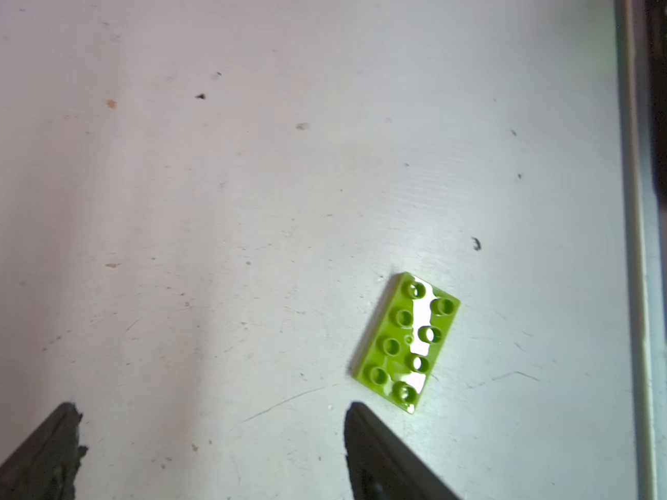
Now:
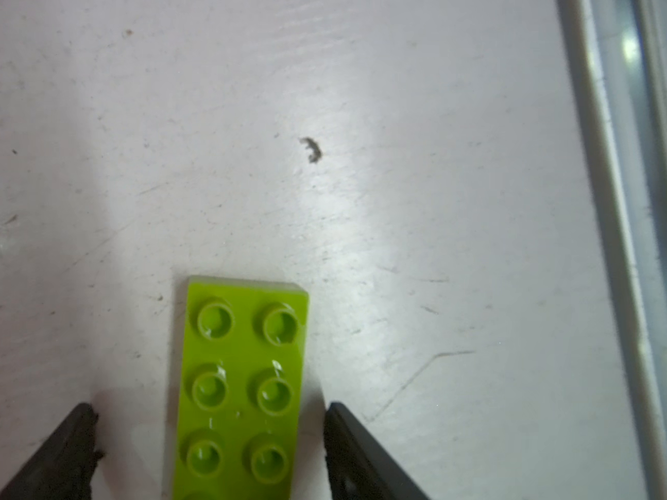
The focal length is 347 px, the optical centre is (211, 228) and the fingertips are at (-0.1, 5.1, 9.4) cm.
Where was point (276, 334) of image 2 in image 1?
[442, 309]
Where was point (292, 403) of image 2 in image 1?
[437, 348]
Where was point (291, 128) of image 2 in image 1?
[469, 231]
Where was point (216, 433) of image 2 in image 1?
[399, 340]
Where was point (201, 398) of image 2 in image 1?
[399, 320]
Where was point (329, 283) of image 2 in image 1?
[468, 308]
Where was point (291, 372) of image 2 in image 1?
[442, 332]
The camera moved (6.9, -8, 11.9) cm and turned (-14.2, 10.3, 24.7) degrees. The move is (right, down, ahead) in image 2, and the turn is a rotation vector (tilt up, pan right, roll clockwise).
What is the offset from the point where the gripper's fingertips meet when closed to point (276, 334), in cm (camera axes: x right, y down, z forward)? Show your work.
Match in image 1: (442, 309)
Lens distortion: small
Without the rotation = (442, 309) rotated by (14.2, -10.3, -24.7) degrees = (357, 139)
Disparity in y = 139 - 334 = -195 px
Pixels from centre = 139 - 228 = -89 px
Depth = (focal length * move down - pixels from centre * move ahead) / disparity = (347 * (-8) - (-89) * 11.9) / (-195) = (-2776 - (-1059.1)) / (-195) = -1716.9 / (-195) = 8.8 cm
Right of the camera ≈ 1.6 cm
Down from the camera ≈ 2.5 cm
From the fingertips = (right, down, depth) - fingertips = (1.6, 2.5, 8.8) - (-0.1, 5.1, 9.4) = (1.7, -2.6, -0.6) cm
Between the fingers? no
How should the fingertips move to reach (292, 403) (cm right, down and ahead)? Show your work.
Match in image 1: (437, 348)
Lens distortion: small
Without the rotation = (437, 348) rotated by (14.2, -10.3, -24.7) degrees = (363, 174)
Disparity in y = 174 - 403 = -229 px
Pixels from centre = 174 - 228 = -54 px
Depth = (focal length * move down - pixels from centre * move ahead) / disparity = (347 * (-8) - (-54) * 11.9) / (-229) = (-2776 - (-642.6)) / (-229) = -2133.4 / (-229) = 9.3 cm
Right of the camera ≈ 2.2 cm
Down from the camera ≈ 4.4 cm
From the fingertips = (right, down, depth) - fingertips = (2.2, 4.4, 9.3) - (-0.1, 5.1, 9.4) = (2.3, -0.7, -0.1) cm
Between the fingers? maybe
